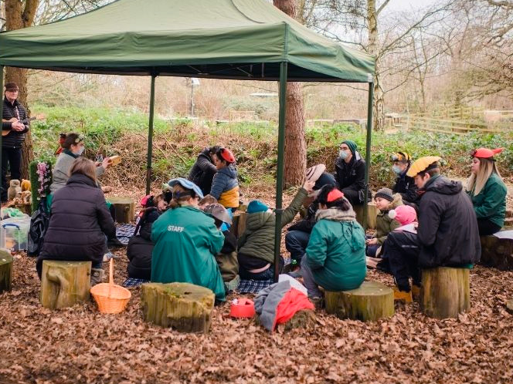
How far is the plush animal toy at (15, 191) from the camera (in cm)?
808.6
